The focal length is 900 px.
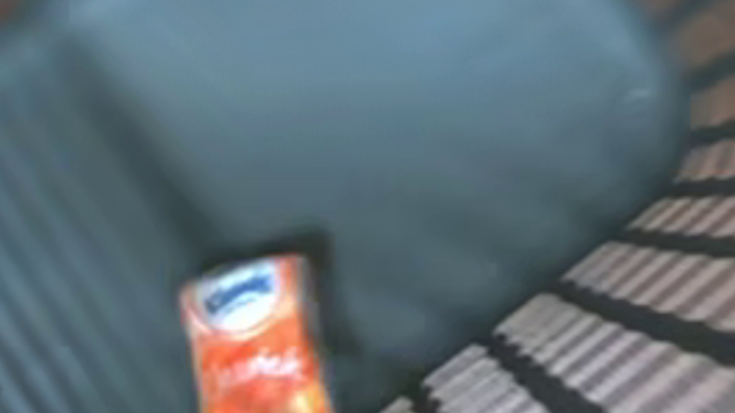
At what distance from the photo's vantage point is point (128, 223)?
410 mm

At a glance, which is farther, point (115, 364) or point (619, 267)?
point (115, 364)

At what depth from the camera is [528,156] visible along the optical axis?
0.407m

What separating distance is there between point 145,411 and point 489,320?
6.07 inches

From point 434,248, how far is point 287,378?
87 mm

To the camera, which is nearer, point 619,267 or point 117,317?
point 619,267

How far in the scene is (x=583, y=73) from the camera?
1.332ft

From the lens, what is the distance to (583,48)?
0.407m

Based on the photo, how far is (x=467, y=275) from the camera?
1.328ft

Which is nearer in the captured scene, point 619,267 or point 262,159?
point 619,267

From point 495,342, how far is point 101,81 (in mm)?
211

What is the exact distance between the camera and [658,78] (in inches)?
15.78

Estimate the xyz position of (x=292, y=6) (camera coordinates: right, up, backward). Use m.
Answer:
(-0.034, 0.093, -0.416)

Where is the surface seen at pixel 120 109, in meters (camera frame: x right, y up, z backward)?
(-0.111, 0.045, -0.414)

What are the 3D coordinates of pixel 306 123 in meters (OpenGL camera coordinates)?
(-0.027, 0.038, -0.412)

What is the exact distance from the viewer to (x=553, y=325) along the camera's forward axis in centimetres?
34.4

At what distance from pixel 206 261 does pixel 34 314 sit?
0.077 meters

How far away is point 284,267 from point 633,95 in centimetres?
17.4

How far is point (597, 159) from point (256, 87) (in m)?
0.159

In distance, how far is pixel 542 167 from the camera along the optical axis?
1.332 ft

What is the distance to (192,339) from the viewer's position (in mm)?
380
